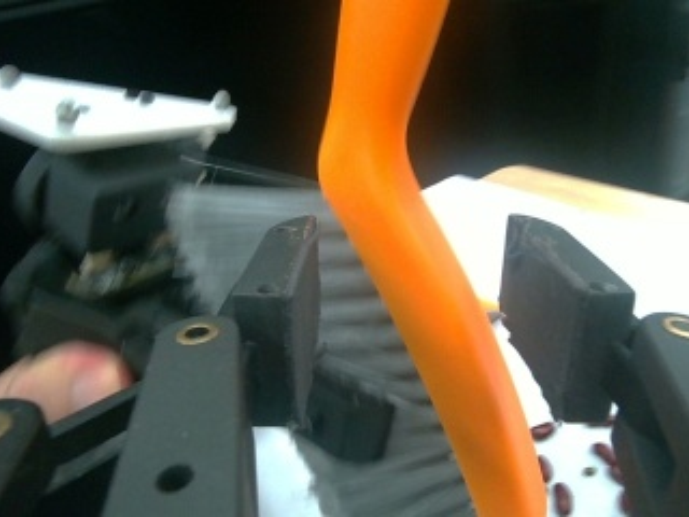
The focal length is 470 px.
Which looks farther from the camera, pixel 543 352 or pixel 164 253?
pixel 164 253

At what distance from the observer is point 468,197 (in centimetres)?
57.9

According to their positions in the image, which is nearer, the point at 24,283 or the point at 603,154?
the point at 24,283

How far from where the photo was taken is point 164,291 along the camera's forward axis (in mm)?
177

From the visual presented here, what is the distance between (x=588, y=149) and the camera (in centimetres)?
138.4

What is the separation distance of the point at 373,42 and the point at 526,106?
4.588ft

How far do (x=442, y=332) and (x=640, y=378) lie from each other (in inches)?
1.29

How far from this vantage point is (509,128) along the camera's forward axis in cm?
132.7

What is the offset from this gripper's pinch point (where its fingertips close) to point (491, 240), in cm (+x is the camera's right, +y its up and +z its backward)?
(13.6, 2.5, -36.4)

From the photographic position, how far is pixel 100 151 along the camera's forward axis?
0.163 metres

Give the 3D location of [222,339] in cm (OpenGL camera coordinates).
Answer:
(-1.8, -1.2, -7.0)

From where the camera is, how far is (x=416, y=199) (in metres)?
0.088

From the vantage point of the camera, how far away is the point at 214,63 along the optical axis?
894mm

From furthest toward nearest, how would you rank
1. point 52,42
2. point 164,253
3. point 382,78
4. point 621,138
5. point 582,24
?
point 621,138
point 582,24
point 52,42
point 164,253
point 382,78

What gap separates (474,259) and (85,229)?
36.4 cm

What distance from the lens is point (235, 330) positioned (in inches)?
2.82

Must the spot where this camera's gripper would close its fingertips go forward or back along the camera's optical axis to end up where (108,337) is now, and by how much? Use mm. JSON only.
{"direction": "forward", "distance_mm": 35}

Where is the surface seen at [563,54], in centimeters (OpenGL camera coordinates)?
(61.7, 57.5, -127.2)

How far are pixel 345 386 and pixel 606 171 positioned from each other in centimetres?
155.6

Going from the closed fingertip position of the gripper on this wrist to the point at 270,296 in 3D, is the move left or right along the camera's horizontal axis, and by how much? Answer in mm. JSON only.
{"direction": "left", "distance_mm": 28}

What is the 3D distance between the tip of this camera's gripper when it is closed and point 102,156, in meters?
0.118

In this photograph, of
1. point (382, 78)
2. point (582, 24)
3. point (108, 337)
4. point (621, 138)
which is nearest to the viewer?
point (382, 78)

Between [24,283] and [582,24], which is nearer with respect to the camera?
[24,283]

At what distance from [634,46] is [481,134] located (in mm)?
507

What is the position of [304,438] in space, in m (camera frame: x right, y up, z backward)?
(-0.012, -0.054, -0.143)

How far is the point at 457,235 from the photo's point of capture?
1.641ft

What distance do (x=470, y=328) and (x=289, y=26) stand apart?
3.285 feet
